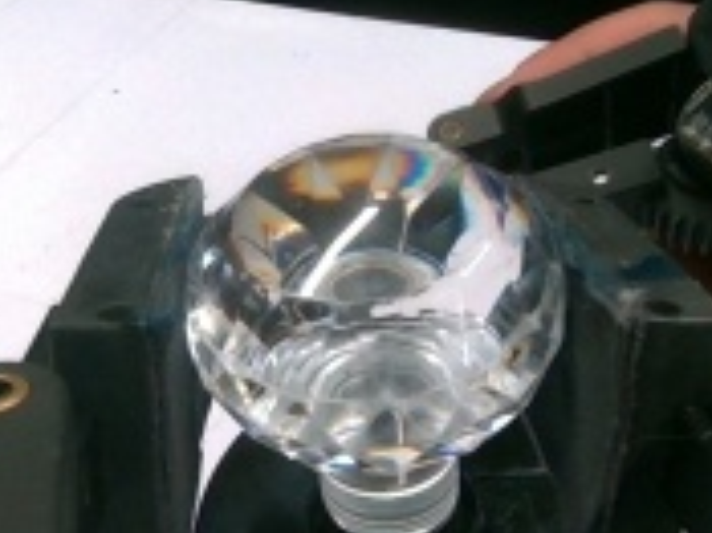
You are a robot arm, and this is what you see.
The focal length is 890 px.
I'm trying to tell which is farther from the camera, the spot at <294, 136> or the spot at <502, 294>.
spot at <294, 136>
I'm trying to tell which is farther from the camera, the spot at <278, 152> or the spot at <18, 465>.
spot at <278, 152>
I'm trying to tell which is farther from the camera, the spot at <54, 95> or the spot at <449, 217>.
spot at <54, 95>
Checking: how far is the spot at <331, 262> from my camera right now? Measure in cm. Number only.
8.2
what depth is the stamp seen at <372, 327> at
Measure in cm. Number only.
7.9
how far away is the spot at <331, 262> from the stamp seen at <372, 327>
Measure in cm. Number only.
0.7
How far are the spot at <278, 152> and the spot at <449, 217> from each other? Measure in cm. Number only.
33.2
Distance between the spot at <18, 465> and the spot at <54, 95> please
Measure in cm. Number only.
41.2
